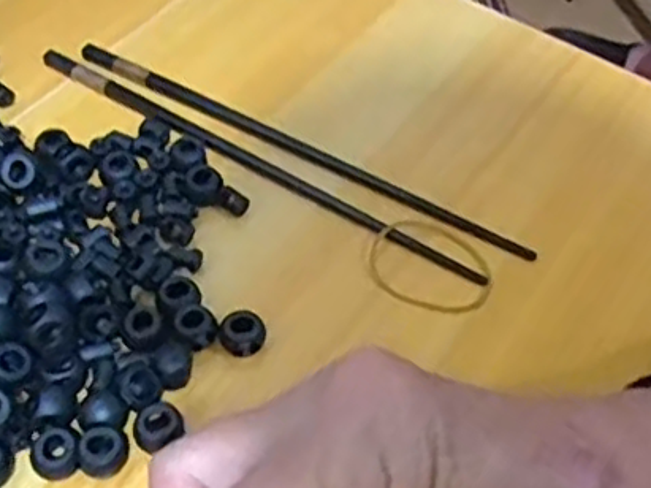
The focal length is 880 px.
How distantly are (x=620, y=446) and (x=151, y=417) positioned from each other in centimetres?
16.3

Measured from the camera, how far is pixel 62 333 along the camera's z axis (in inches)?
12.56

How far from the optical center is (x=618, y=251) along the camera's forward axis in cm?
38.8

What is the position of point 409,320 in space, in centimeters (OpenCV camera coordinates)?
(3.4, 3.1, 35.5)

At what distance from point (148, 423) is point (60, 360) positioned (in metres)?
0.041

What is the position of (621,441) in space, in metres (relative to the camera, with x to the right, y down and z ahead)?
(0.072, 0.048, 0.215)

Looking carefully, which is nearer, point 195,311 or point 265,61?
point 195,311

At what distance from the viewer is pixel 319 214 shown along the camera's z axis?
38.1 cm

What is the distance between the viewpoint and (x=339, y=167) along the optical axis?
0.394 metres

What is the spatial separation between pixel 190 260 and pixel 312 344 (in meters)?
0.061

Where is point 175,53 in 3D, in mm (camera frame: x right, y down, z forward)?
(-74, -94, 434)

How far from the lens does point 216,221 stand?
1.245 ft

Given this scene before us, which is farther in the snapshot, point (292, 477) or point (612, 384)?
point (612, 384)

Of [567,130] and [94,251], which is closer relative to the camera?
[94,251]

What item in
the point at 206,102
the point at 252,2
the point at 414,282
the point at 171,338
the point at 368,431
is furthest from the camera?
the point at 252,2

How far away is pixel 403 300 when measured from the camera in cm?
35.9

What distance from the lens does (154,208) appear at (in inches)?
14.62

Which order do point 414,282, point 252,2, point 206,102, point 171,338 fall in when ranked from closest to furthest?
point 171,338 → point 414,282 → point 206,102 → point 252,2

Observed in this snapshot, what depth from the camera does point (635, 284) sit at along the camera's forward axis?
1.226ft

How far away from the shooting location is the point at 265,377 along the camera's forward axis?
0.342 m

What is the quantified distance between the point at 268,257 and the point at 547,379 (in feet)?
0.404

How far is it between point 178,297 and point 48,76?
154mm

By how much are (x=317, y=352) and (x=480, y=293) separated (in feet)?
0.238
